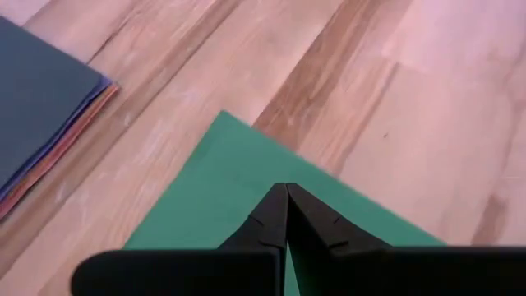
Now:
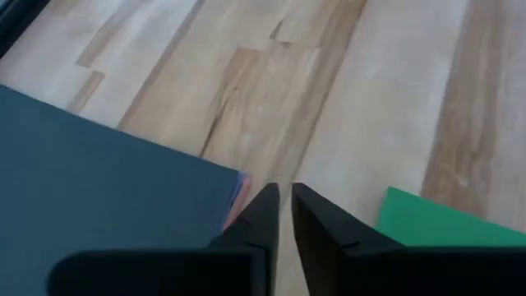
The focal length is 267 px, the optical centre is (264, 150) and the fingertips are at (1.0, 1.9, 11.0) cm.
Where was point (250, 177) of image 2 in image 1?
[120, 86]
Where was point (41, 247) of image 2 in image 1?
out of view
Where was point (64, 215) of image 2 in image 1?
out of view
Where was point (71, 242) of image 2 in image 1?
out of view
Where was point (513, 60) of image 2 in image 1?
[374, 32]
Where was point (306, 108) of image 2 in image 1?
[190, 40]
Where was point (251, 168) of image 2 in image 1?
[126, 80]
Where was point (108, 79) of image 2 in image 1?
out of view
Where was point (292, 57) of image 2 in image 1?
out of view
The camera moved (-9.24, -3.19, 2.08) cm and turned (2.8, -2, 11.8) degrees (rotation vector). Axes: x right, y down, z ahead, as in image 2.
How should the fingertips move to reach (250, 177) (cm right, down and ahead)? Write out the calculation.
Match in image 1: (120, 86)
Lens distortion: small
Corrected for the turn = (120, 86) rotated by (-2.8, 2, -11.8) degrees = (124, 130)
Shift in x = 124 - 250 = -126 px
Pixels from centre = 124 - 264 = -140 px
Depth = (focal length * move right - pixels from centre * move ahead) / shift = (267 * (-9.24) - (-140) * 2.08) / (-126) = (-2467.08 - (-291.2)) / (-126) = -2175.88 / (-126) = 17.3 cm
Right of the camera = (x - centre x) * depth / focal length = (250 - 264) * 17.3 / 267 = -0.9 cm
Down from the camera = (y - centre y) * depth / focal length = (177 - 150) * 17.3 / 267 = 1.7 cm
Offset = (right, down, depth) - fingertips = (-0.9, 1.7, 17.3) - (1.0, 1.9, 11.0) = (-1.9, -0.2, 6.3) cm
Would the fingertips close on that exact spot? no
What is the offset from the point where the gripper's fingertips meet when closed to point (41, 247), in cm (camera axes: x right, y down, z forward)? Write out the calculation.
Match in image 1: out of view, so can't triangulate
Estimated depth ~ 17.4 cm
Right of the camera ~ -14.7 cm
Down from the camera ~ 6.4 cm
Offset = (right, down, depth) - fingertips = (-14.7, 6.4, 17.4) - (1.0, 1.9, 11.0) = (-15.7, 4.5, 6.4) cm
Would the fingertips close on that exact spot? no
